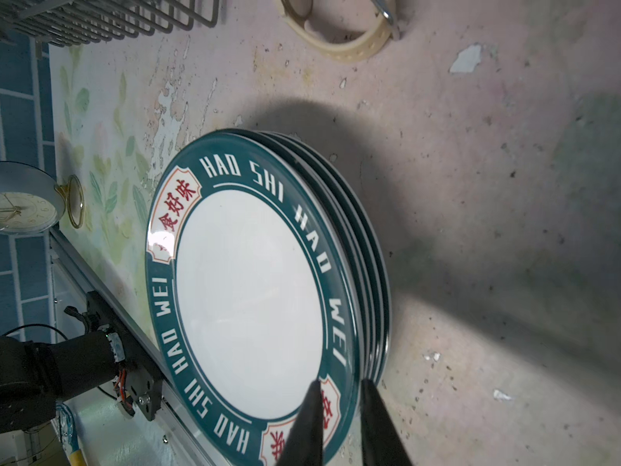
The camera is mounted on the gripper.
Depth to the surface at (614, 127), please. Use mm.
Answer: 80mm
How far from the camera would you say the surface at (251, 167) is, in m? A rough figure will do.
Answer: 0.13m
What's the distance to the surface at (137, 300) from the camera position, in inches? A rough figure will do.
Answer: 13in
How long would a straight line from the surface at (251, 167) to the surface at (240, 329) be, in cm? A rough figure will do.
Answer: 11cm
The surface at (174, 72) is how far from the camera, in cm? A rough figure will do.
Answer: 23cm
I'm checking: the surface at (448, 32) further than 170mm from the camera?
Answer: No
